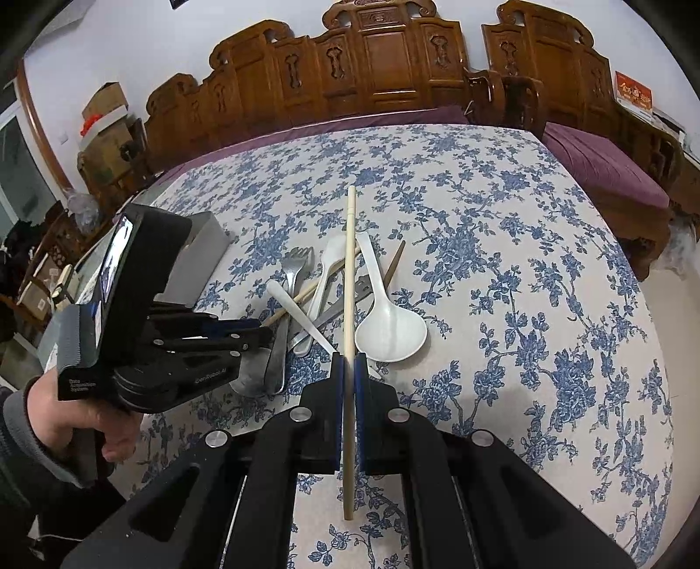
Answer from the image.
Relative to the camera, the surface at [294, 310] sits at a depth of 9.6 in.
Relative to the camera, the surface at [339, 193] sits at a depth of 15.0 in.
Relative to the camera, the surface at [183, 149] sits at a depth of 53.8 in.
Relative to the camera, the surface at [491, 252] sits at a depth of 9.9 in.
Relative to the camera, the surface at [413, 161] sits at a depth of 16.0 in.
